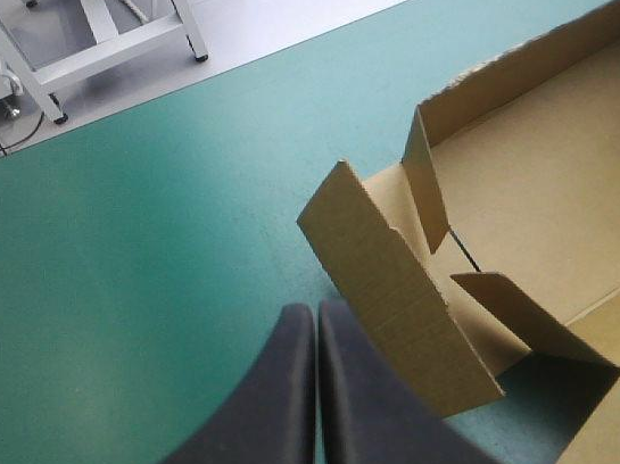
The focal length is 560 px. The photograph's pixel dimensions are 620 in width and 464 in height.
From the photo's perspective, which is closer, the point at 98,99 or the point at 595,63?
the point at 595,63

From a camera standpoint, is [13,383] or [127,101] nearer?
[13,383]

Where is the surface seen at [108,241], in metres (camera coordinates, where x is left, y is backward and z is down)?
(0.200, -0.562, 0.009)

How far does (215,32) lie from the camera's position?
1.912m

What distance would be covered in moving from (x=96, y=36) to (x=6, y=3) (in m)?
0.758

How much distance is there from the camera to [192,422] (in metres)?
0.444

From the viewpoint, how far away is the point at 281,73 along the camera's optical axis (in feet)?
2.197

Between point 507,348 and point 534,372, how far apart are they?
0.077 feet

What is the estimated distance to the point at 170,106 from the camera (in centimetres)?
66.9

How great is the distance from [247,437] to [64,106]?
6.480 ft

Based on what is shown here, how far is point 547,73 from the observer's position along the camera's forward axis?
0.487 m

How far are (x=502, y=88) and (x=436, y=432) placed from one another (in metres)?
0.434

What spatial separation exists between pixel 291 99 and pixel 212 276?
0.239 meters

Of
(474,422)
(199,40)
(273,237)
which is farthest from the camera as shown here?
(199,40)

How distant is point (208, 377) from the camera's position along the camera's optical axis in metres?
0.462

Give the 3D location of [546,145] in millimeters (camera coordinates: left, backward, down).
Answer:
(-206, -490, -76)

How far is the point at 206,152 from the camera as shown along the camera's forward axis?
0.613m

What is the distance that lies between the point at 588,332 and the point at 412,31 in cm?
41.3

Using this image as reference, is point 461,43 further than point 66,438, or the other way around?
point 461,43

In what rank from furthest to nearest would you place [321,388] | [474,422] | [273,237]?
[273,237] → [474,422] → [321,388]

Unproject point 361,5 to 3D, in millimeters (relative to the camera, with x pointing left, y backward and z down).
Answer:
(-173, -1862, -768)

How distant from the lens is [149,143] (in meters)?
0.637

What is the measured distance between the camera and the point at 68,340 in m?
0.505
